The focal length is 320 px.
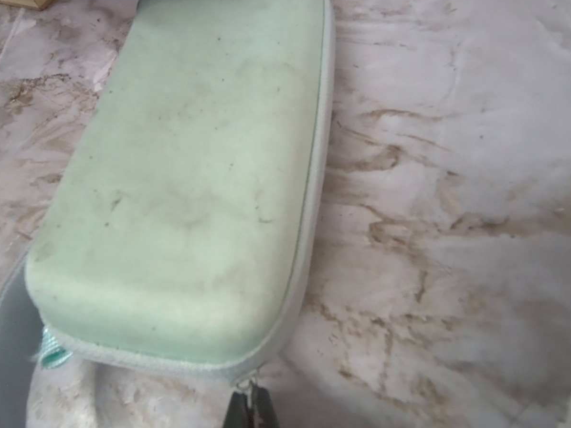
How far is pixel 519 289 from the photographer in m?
0.111

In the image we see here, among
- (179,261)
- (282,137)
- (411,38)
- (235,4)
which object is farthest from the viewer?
(411,38)

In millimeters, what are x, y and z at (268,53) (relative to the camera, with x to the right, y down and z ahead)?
(-7, -57, 124)

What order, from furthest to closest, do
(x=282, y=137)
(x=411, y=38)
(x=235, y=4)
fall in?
(x=411, y=38), (x=235, y=4), (x=282, y=137)

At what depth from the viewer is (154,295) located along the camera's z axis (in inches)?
3.00

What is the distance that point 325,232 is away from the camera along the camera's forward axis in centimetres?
12.6

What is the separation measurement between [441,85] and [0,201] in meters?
0.223

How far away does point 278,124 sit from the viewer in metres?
0.106

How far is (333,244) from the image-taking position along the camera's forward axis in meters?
0.124

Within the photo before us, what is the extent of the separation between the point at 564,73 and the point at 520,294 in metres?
0.097

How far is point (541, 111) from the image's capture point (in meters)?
0.142

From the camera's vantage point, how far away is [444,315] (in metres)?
0.109

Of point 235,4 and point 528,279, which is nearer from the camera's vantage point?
point 528,279

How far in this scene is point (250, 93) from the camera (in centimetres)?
11.3

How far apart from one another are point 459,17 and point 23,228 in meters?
0.236

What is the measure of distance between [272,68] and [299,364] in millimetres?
97

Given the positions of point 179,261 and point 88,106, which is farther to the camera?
point 88,106

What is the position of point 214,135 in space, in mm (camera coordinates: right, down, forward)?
(-24, -24, 104)

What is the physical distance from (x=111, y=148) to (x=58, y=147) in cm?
9.0

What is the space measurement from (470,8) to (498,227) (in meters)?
0.115

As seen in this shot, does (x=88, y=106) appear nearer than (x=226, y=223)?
No

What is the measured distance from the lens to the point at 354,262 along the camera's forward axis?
0.393 ft

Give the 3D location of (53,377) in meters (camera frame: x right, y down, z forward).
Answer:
(-0.087, 0.057, 0.110)
